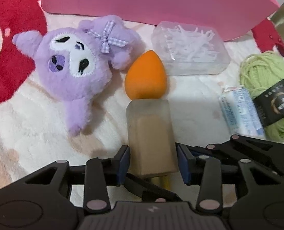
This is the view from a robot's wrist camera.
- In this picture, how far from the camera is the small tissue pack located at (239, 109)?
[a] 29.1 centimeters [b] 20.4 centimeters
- [b]
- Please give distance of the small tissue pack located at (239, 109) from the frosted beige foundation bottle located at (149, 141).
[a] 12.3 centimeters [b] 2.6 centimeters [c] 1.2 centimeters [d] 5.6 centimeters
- [a]
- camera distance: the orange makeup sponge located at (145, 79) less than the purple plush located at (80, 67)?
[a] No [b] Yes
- [a]
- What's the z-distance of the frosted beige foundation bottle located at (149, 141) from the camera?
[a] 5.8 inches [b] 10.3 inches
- [a]
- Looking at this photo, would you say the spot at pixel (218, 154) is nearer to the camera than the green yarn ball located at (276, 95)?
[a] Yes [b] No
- [a]
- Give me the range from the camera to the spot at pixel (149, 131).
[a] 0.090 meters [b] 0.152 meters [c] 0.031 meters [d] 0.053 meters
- [b]
